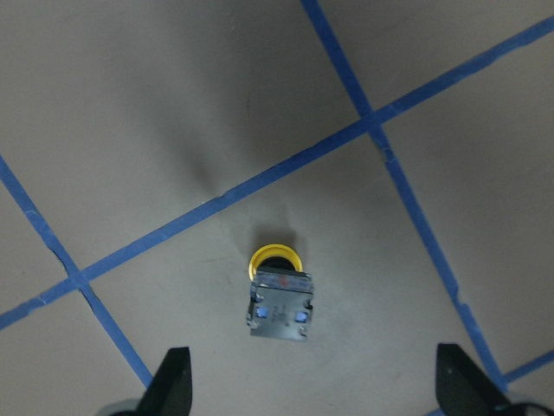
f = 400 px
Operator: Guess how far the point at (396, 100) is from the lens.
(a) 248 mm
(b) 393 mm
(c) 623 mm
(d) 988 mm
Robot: a
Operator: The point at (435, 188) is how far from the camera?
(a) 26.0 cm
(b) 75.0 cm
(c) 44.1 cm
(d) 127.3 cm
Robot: a
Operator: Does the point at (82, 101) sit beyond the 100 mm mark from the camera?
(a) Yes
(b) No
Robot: a
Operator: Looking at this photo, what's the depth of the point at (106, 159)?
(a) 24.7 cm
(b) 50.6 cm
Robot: a
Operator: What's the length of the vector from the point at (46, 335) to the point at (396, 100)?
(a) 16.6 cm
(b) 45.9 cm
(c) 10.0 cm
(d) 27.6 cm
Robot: d
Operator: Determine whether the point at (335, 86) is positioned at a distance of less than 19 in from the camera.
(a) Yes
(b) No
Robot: a
